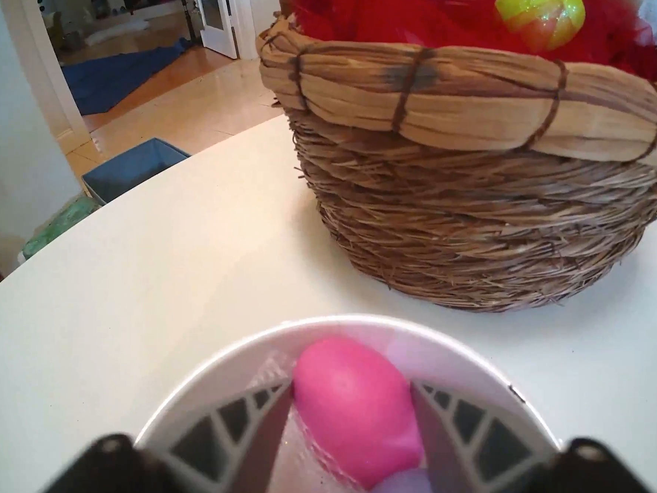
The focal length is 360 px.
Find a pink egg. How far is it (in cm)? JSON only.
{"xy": [351, 394], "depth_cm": 11.5}
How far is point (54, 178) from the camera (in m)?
1.018
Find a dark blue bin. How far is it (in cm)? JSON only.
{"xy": [139, 163], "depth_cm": 131.7}
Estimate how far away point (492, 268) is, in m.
0.156
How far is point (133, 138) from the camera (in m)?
2.067
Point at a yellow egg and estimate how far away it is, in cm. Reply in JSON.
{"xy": [542, 10], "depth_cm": 13.7}
